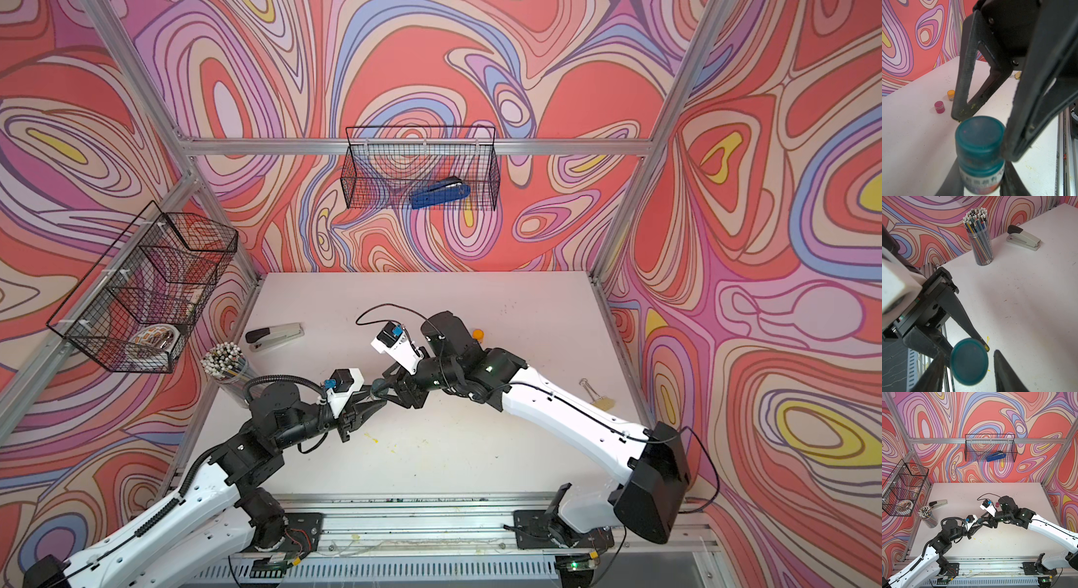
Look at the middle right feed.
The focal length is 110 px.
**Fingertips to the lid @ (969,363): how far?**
0.5 centimeters

